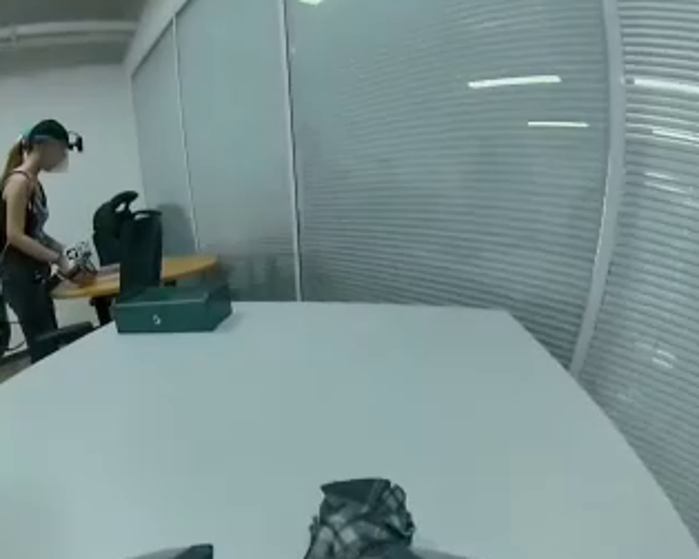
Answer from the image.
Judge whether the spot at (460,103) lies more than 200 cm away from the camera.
No
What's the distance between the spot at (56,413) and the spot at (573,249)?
103.3 cm
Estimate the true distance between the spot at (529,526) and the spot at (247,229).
161.8 cm
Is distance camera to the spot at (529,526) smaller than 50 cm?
Yes
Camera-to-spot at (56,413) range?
33.8 cm
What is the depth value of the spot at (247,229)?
162.8 cm
